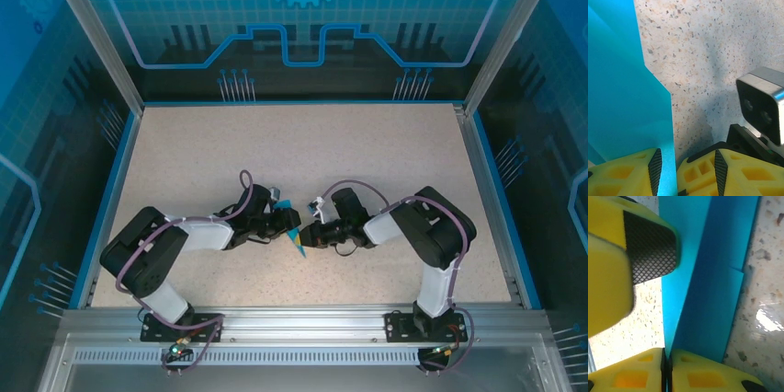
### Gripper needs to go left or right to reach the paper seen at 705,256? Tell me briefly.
With the gripper as reference, the paper seen at 705,256 sits to the right.

